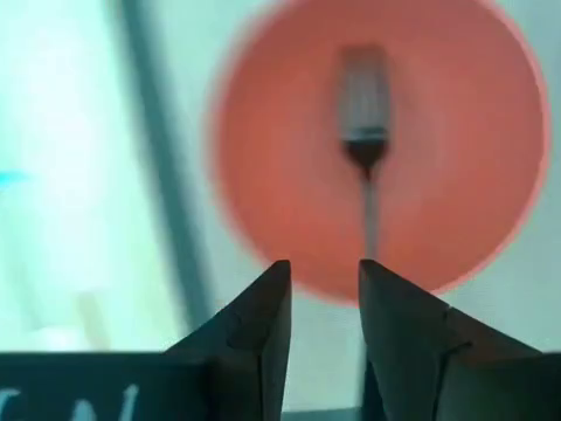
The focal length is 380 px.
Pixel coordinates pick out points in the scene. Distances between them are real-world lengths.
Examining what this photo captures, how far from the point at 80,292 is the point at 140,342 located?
58 mm

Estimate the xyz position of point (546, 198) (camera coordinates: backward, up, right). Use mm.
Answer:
(-229, 8, 166)

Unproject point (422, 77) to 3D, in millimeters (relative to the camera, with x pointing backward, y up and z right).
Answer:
(-208, 74, 79)

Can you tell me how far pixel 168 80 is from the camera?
0.825ft

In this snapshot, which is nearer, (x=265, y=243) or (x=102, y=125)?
(x=265, y=243)

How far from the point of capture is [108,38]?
253 millimetres

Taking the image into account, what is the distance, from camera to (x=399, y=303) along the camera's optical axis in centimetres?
7.6

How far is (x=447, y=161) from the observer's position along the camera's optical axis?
208 millimetres

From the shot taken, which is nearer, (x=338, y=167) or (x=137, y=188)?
(x=338, y=167)

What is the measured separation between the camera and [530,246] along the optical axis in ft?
0.77

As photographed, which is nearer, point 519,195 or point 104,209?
point 519,195

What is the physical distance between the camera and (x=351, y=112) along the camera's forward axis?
0.21 m

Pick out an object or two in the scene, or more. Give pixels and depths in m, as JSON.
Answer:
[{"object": "metal fork", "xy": [362, 111], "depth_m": 0.212}]

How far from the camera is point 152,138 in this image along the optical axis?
0.850 feet

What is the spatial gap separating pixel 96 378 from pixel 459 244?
181 mm

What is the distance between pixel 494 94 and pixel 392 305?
14.5cm

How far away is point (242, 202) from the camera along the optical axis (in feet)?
0.62

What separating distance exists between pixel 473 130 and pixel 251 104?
0.12 metres
